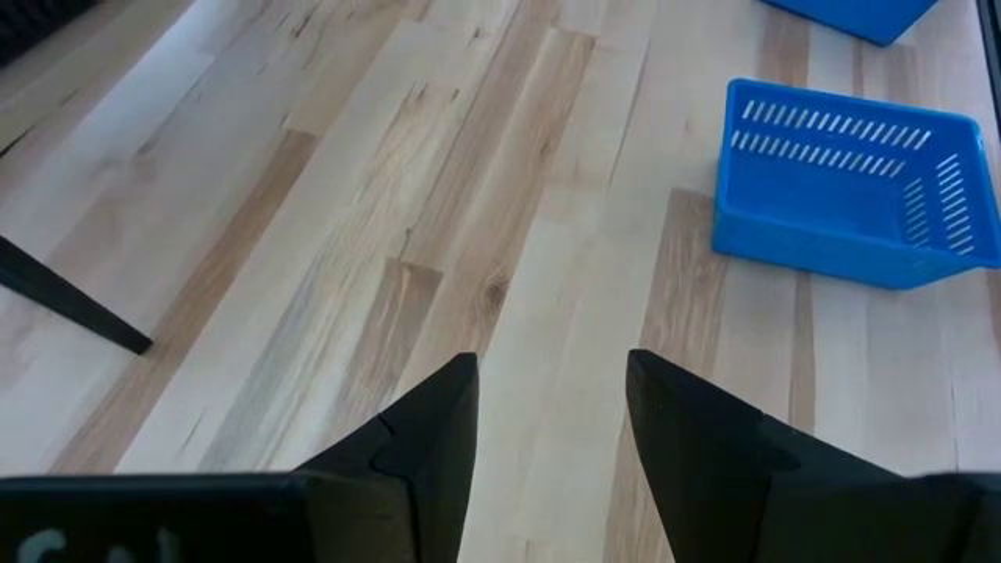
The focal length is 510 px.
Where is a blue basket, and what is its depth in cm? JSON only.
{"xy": [853, 188], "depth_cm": 36.6}
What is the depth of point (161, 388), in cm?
30.2
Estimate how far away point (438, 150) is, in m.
0.385
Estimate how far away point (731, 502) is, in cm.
6.6
